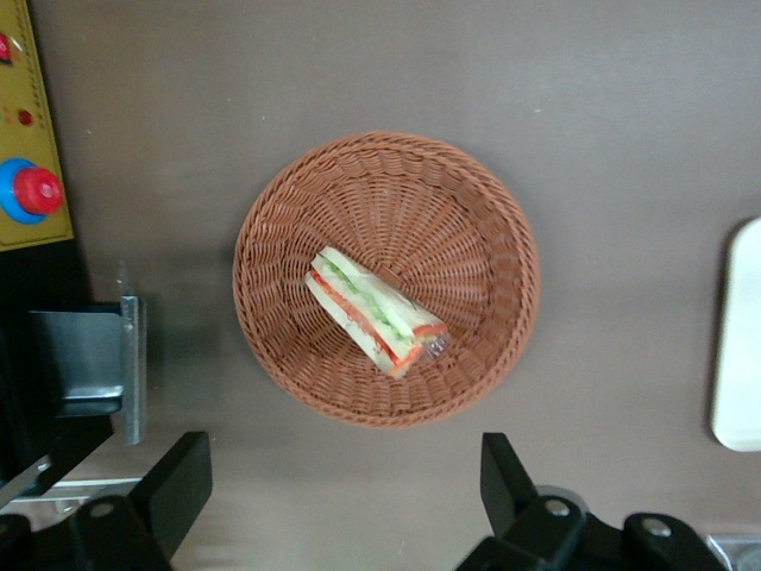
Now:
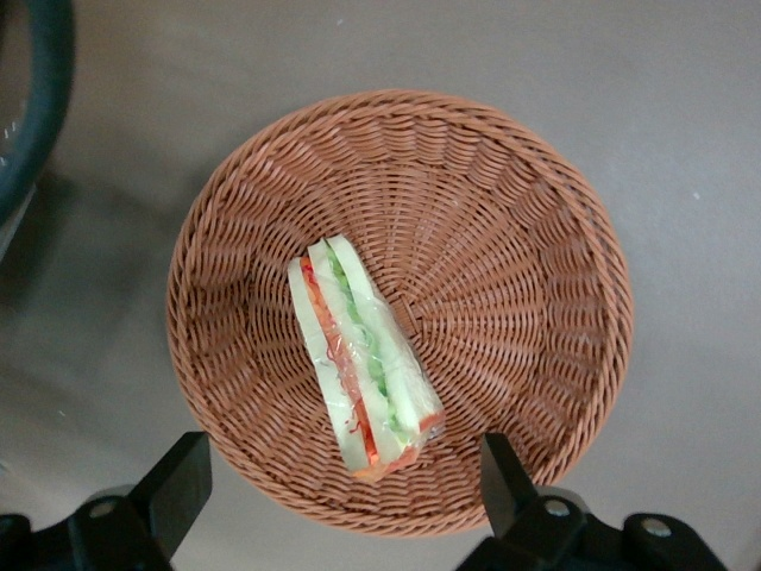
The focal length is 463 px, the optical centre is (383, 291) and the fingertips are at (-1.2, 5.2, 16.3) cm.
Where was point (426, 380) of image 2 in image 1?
[418, 308]
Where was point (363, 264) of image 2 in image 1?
[348, 257]
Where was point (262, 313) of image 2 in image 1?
[304, 316]
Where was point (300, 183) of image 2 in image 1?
[288, 227]
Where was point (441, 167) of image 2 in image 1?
[367, 174]
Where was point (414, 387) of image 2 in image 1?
[404, 313]
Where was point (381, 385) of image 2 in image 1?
[384, 320]
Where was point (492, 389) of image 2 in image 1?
[469, 296]
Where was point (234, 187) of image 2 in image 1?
[251, 249]
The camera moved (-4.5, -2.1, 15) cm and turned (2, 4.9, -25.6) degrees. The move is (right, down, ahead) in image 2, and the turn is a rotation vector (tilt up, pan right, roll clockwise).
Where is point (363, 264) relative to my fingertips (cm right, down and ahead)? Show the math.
In image 1: (348, 257)
Lens distortion: small
Without the rotation = (348, 257) rotated by (-2, -4.9, 25.6) degrees = (324, 252)
Shift in x = 324 - 363 = -39 px
Pixels from centre = 324 - 383 = -59 px
Depth = (focal length * move right - pixels from centre * move ahead) / shift = (463 * (-4.5) - (-59) * 15) / (-39) = (-2083.5 - (-885)) / (-39) = -1198.5 / (-39) = 30.7 cm
Right of the camera = (x - centre x) * depth / focal length = (363 - 383) * 30.7 / 463 = -1.3 cm
Down from the camera = (y - centre y) * depth / focal length = (264 - 291) * 30.7 / 463 = -1.8 cm
Offset = (right, down, depth) - fingertips = (-1.3, -1.8, 30.7) - (-1.2, 5.2, 16.3) = (-0.1, -7.0, 14.4) cm
Between the fingers? no
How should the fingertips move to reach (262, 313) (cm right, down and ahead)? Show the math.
In image 1: (304, 316)
Lens distortion: small
Without the rotation = (304, 316) rotated by (-2, -4.9, 25.6) degrees = (257, 286)
Shift in y = 286 - 313 = -27 px
Pixels from centre = 286 - 291 = -5 px
Depth = (focal length * move down - pixels from centre * move ahead) / shift = (463 * (-2.1) - (-5) * 15) / (-27) = (-972.3 - (-75)) / (-27) = -897.3 / (-27) = 33.2 cm
Right of the camera = (x - centre x) * depth / focal length = (262 - 383) * 33.2 / 463 = -8.7 cm
Down from the camera = (y - centre y) * depth / focal length = (313 - 291) * 33.2 / 463 = 1.6 cm
Offset = (right, down, depth) - fingertips = (-8.7, 1.6, 33.2) - (-1.2, 5.2, 16.3) = (-7.5, -3.6, 16.9) cm
Between the fingers? no
